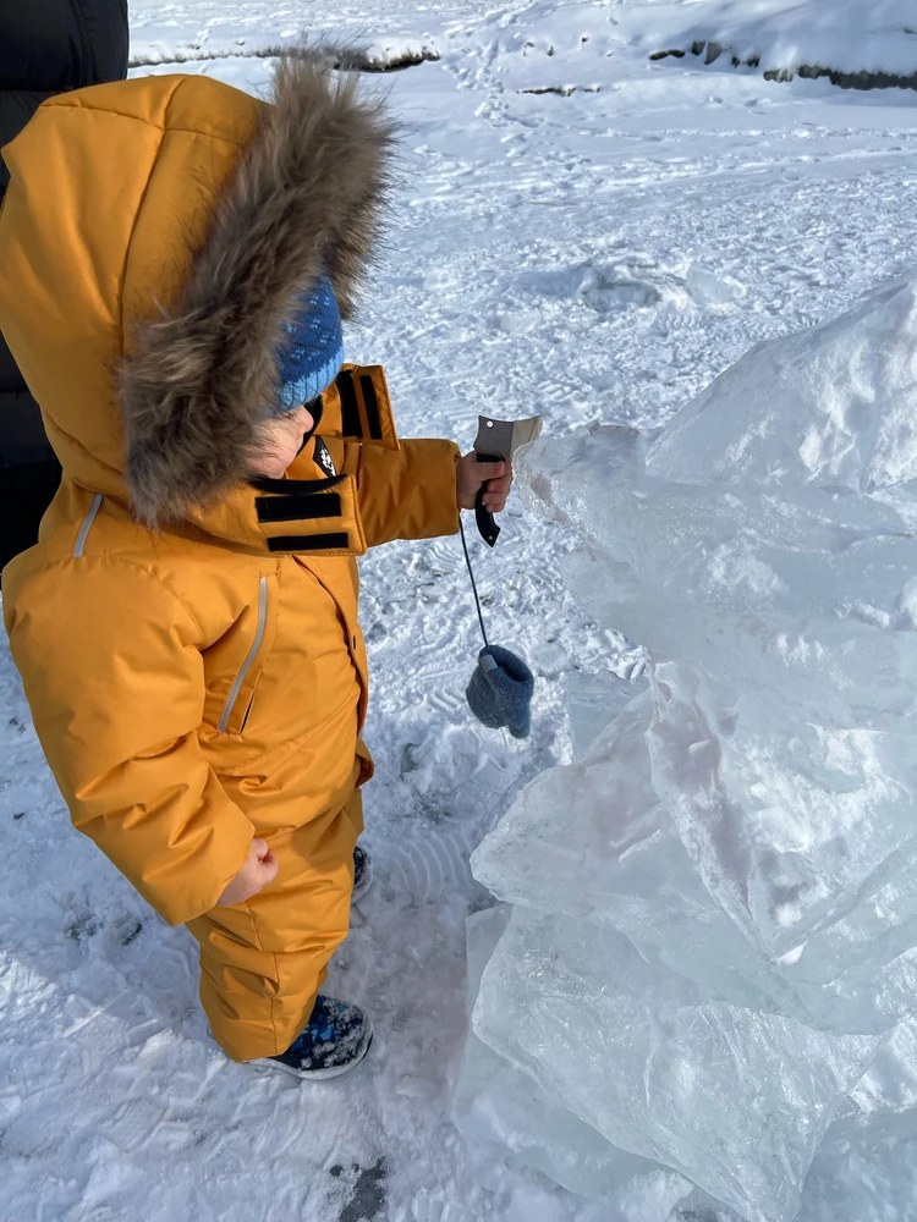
- Planning a pinch grasp on the blue sneaker at column 328, row 1041: how wide is it, in centimeters?
- 6.1cm
- Which has the larger distance to the camera, the blue knitted hat at column 311, row 348 or the blue sneaker at column 328, row 1041?
- The blue sneaker
